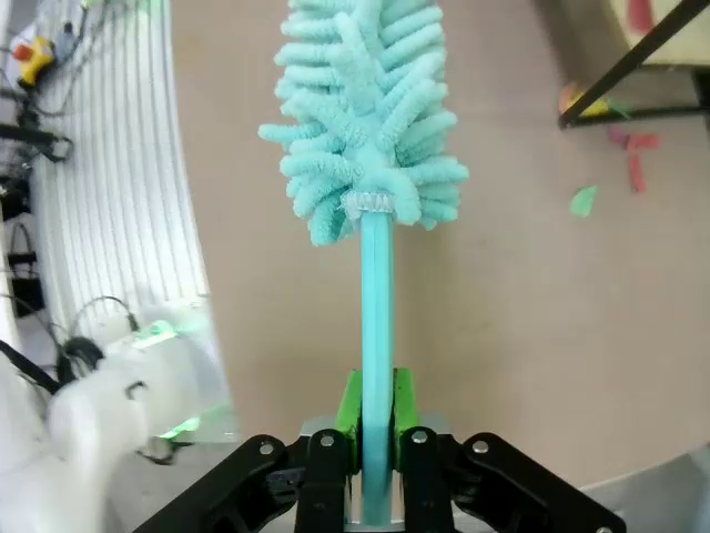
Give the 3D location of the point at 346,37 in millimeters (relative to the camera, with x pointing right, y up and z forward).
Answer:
(0, 78, 115)

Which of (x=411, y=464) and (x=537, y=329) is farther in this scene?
(x=537, y=329)

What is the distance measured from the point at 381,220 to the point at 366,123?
0.105ft

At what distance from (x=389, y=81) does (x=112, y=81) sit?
0.696 metres

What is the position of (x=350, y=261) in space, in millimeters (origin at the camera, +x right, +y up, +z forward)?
(4, 16, 397)

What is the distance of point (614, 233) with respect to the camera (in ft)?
1.027

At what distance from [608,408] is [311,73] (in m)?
0.393

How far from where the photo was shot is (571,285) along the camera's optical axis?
332 mm

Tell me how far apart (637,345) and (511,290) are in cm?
14.2

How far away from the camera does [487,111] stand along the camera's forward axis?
338 mm

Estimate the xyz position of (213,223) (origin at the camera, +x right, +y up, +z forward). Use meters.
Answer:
(-0.149, 0.061, 0.440)

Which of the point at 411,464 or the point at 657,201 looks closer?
the point at 411,464

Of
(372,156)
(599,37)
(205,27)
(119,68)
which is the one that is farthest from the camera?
(119,68)

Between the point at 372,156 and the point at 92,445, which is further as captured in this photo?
the point at 92,445

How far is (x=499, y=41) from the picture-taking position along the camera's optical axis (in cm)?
32.3

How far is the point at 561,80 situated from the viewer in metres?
0.310

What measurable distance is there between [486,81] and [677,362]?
335 mm

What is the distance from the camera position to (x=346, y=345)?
40.8 cm

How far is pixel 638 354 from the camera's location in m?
0.315

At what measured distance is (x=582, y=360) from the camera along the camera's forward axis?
0.333 m

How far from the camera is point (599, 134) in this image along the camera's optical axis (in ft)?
1.005

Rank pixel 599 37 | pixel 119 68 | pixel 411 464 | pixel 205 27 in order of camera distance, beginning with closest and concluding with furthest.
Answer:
1. pixel 411 464
2. pixel 599 37
3. pixel 205 27
4. pixel 119 68

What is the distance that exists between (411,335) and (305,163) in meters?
0.288
